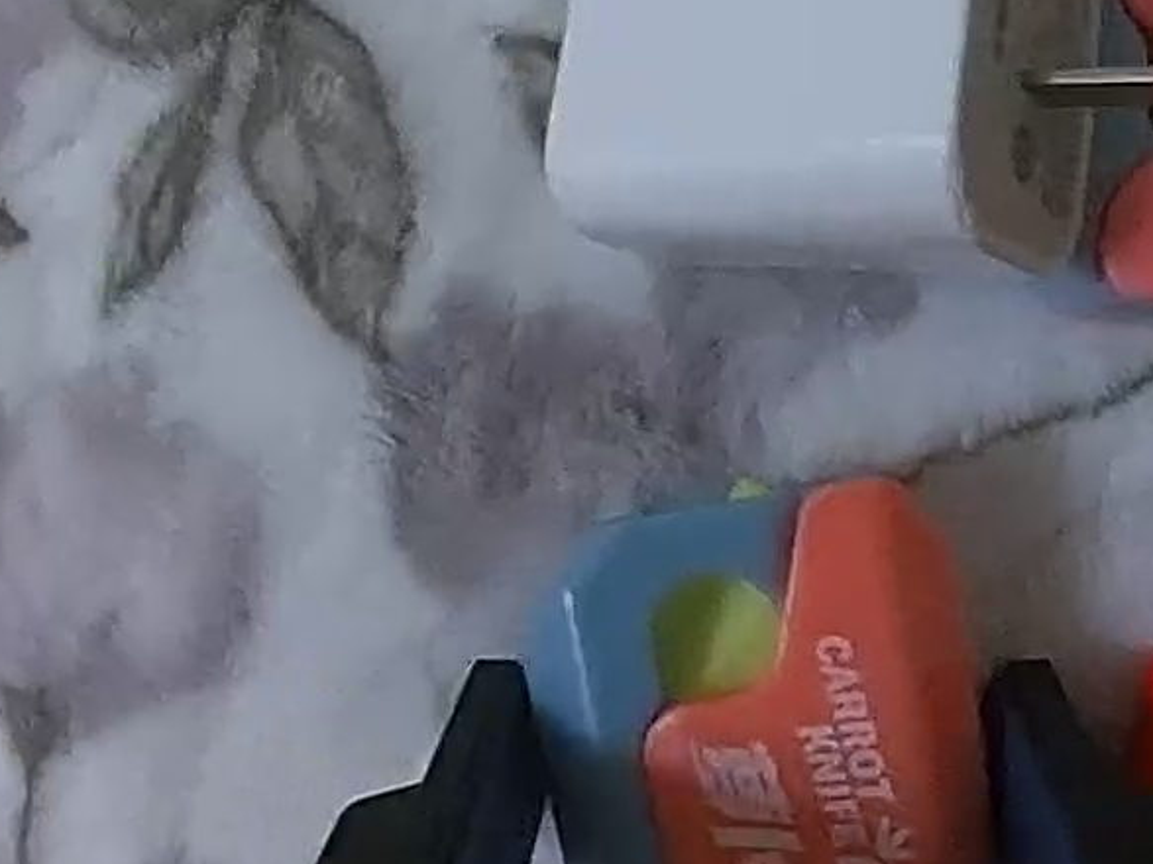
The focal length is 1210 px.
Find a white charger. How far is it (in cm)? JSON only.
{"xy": [837, 14], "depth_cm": 9.1}
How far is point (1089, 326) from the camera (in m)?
0.125
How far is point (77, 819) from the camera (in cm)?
12.6
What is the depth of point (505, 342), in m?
0.127
